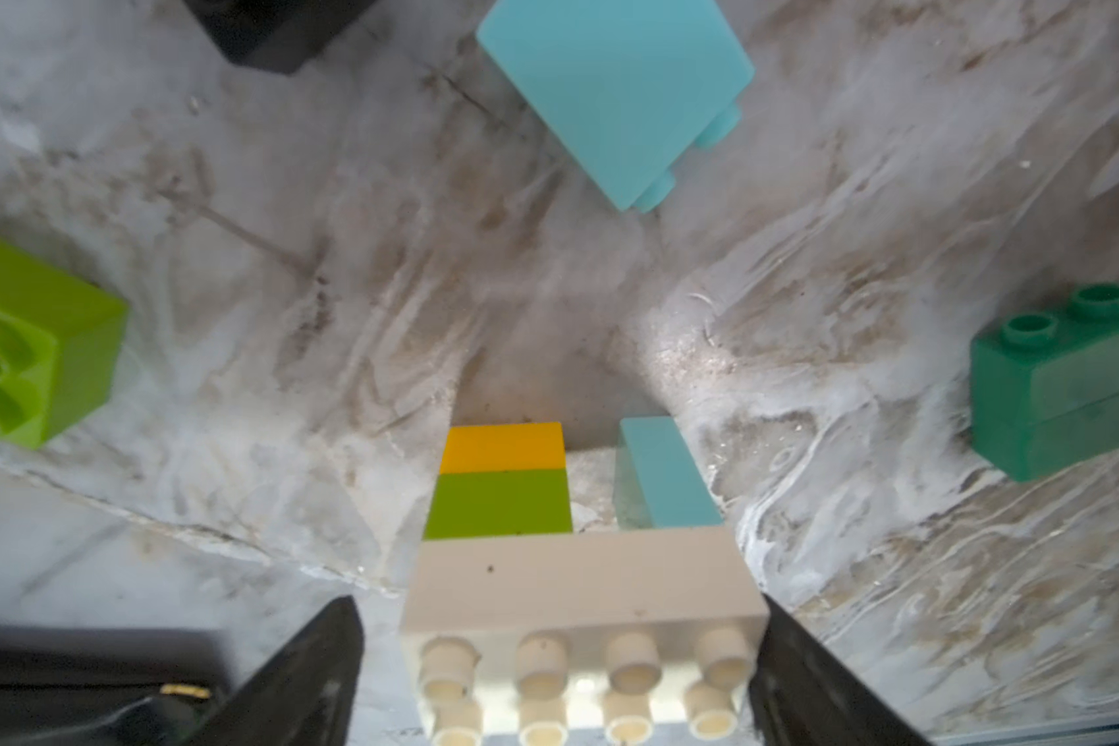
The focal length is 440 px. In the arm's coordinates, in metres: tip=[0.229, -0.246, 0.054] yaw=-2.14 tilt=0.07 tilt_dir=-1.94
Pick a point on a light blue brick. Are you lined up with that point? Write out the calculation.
Light blue brick: at (664, 476)
Going straight down, the gripper lands at: (550, 617)
Offset right in the picture ≈ 0.028 m
Offset up in the picture ≈ 0.017 m
Picture right, in the arm's axes = (cos(yaw), sin(yaw)) = (cos(-2.14), sin(-2.14)) = (-0.539, -0.842)
Picture up, in the arm's axes = (-sin(yaw), cos(yaw)) = (0.842, -0.539)
Move = offset right · picture right + offset up · picture up = 0.028 · (-0.539, -0.842) + 0.017 · (0.842, -0.539) = (-0.001, -0.033) m
Goal = tip + move = (0.229, -0.246) + (-0.001, -0.033) = (0.228, -0.279) m
Length of the move = √((-0.001)² + (-0.033)²) = 0.033 m
Lined up (within 0.02 m)? 0.033 ≥ 0.02, so no
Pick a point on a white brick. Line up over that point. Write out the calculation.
White brick: at (583, 585)
Going straight down, the gripper lands at: (550, 617)
Offset right in the picture ≈ 0.005 m
Offset up in the picture ≈ 0.018 m
Picture right, in the arm's axes = (cos(yaw), sin(yaw)) = (cos(-2.14), sin(-2.14)) = (-0.539, -0.842)
Picture up, in the arm's axes = (-sin(yaw), cos(yaw)) = (0.842, -0.539)
Move = offset right · picture right + offset up · picture up = 0.005 · (-0.539, -0.842) + 0.018 · (0.842, -0.539) = (0.012, -0.014) m
Goal = tip + move = (0.229, -0.246) + (0.012, -0.014) = (0.241, -0.260) m
Length of the move = √(0.012² + (-0.014)²) = 0.018 m
Lined up already (within 0.02 m)? 0.018 < 0.02, so yes
